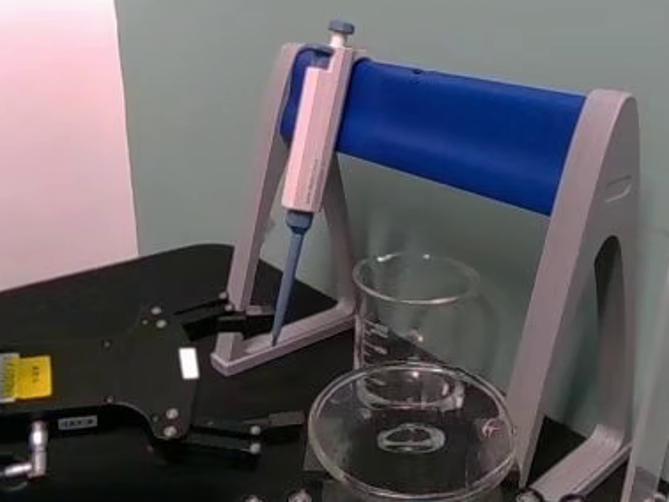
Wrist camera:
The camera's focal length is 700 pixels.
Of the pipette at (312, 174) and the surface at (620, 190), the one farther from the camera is the pipette at (312, 174).
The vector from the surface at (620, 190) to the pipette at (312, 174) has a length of 0.216 m.
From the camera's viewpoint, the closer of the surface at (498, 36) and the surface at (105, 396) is the surface at (105, 396).
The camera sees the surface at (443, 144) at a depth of 0.439 m.
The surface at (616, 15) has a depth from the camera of 0.431 m.
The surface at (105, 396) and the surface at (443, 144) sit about 0.245 m from each other.
